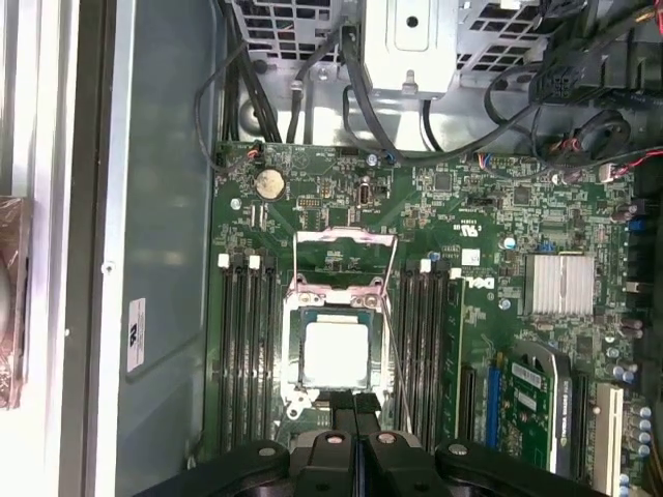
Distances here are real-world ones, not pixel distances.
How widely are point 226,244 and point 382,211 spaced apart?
0.373 ft

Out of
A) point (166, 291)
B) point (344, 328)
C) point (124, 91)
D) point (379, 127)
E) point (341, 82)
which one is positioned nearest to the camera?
point (124, 91)

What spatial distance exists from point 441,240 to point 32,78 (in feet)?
1.046

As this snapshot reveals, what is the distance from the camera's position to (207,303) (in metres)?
0.290

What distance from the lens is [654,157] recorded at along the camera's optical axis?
282 millimetres

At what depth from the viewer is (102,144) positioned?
0.140 m

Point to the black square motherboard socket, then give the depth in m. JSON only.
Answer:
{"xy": [290, 347], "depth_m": 0.290}

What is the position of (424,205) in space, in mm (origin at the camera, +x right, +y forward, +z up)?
(67, 295, 35)

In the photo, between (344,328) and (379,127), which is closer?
(379,127)

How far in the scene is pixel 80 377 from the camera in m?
0.140

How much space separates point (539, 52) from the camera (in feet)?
0.880

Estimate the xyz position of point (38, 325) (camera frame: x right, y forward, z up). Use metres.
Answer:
(-0.224, 0.311, -0.055)

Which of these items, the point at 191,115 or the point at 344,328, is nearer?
the point at 191,115

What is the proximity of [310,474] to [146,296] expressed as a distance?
0.414 ft

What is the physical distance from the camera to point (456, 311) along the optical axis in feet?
0.887

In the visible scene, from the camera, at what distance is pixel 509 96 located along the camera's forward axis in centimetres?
31.2

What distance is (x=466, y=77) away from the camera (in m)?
0.312

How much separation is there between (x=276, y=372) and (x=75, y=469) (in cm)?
16.0
